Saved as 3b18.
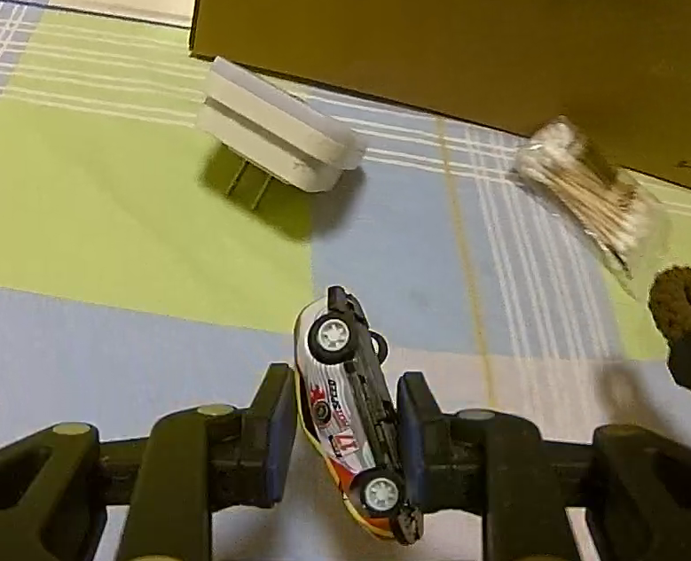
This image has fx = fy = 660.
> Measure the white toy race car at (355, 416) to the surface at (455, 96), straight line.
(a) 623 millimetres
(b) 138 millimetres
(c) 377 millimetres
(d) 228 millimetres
(d) 228 millimetres
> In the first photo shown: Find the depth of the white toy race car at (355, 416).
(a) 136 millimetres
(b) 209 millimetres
(a) 136 millimetres
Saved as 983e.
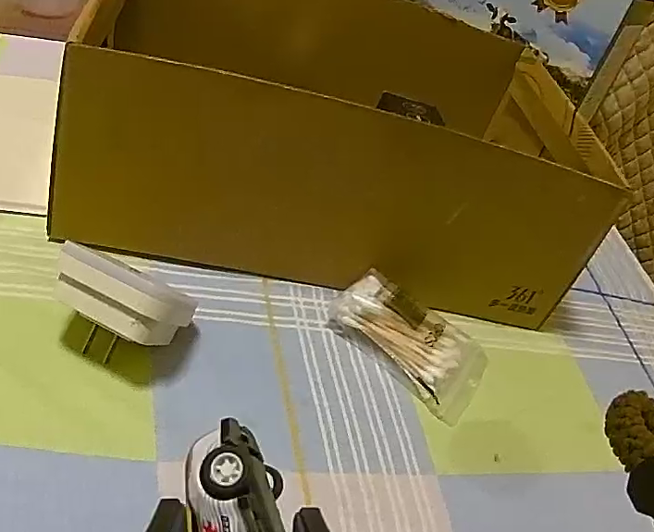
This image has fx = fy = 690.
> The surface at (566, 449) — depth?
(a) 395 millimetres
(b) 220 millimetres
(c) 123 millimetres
(a) 395 millimetres
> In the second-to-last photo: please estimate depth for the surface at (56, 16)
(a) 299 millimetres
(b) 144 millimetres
(a) 299 millimetres
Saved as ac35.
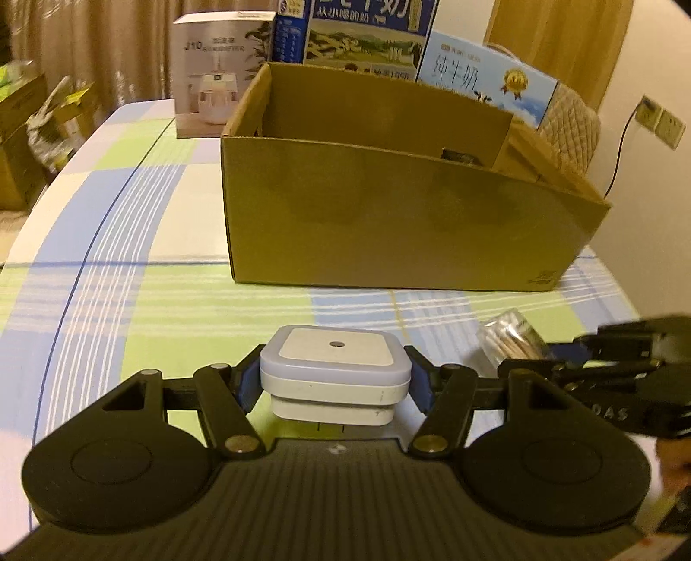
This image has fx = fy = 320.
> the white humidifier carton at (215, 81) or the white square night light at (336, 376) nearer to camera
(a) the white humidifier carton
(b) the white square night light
(b) the white square night light
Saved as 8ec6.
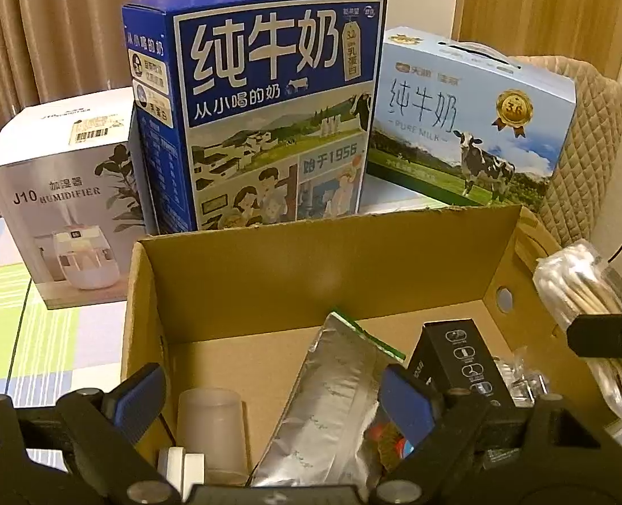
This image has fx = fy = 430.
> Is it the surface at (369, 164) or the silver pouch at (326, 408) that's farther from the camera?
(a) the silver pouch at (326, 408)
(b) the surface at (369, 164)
(b) the surface at (369, 164)
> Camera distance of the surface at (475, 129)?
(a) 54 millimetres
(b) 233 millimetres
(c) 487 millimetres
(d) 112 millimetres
(c) 487 millimetres
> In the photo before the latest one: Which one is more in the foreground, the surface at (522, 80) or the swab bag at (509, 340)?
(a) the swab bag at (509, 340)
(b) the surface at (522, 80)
(a) the swab bag at (509, 340)
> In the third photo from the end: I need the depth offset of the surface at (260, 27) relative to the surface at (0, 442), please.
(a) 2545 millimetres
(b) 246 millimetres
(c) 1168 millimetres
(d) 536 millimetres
(b) 246 millimetres
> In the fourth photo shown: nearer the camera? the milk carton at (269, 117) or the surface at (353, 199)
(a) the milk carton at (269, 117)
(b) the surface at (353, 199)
(a) the milk carton at (269, 117)
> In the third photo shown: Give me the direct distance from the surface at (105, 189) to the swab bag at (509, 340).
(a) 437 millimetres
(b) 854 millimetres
(a) 437 millimetres
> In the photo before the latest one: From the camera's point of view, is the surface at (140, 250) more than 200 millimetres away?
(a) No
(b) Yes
(b) Yes
